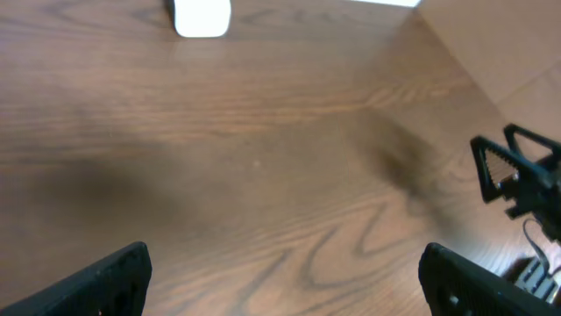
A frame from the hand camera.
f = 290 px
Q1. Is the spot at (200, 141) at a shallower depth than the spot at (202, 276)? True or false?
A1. False.

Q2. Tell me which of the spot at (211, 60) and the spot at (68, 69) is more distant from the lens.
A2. The spot at (211, 60).

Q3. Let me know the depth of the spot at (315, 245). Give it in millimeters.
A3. Approx. 381 mm.

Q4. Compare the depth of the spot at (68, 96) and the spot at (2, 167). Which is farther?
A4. The spot at (68, 96).

